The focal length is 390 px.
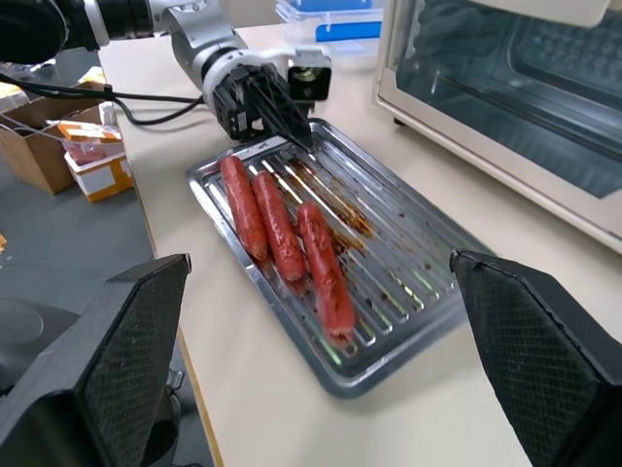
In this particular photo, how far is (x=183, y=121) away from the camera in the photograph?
0.462 metres

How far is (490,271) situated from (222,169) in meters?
0.283

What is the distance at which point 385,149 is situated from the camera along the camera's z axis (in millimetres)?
431

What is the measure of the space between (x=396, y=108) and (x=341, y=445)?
339 millimetres

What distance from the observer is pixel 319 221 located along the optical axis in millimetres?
290

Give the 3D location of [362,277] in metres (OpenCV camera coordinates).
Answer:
(0.040, 0.032, 0.273)

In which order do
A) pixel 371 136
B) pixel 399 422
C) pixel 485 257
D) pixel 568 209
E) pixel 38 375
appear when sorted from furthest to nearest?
pixel 371 136 > pixel 568 209 > pixel 399 422 > pixel 485 257 > pixel 38 375

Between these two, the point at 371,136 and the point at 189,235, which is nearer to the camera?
the point at 189,235

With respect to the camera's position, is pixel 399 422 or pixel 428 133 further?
pixel 428 133

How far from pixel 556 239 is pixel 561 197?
41mm

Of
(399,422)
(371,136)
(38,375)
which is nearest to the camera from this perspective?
(38,375)

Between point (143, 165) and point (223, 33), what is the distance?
0.152 m

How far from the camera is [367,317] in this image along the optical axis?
0.249 m

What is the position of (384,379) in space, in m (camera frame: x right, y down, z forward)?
(0.046, 0.086, 0.223)

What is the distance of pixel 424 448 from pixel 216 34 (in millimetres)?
366

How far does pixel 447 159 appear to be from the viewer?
417mm

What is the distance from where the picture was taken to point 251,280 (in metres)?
0.268

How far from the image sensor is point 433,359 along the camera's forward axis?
0.241 metres

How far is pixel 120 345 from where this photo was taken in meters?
0.065

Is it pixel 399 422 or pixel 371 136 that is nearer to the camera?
pixel 399 422

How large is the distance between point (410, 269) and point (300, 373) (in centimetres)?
10.8

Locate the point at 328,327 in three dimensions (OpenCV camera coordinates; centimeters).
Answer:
(1.4, 5.8, 23.7)

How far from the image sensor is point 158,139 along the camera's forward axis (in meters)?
0.430
